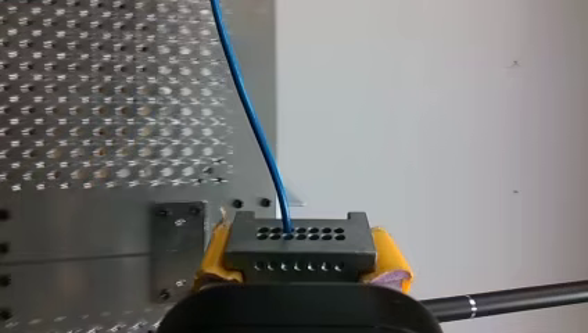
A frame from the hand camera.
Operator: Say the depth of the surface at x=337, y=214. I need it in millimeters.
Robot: Approx. 465 millimeters
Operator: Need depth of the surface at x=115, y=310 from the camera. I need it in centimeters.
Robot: Approx. 41 centimeters
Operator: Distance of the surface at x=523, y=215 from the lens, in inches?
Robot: Approx. 21 inches
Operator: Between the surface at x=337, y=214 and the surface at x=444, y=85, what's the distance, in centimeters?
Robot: Approx. 20 centimeters
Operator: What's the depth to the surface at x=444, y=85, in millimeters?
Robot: Approx. 491 millimeters
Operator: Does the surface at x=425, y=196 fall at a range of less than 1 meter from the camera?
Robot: Yep
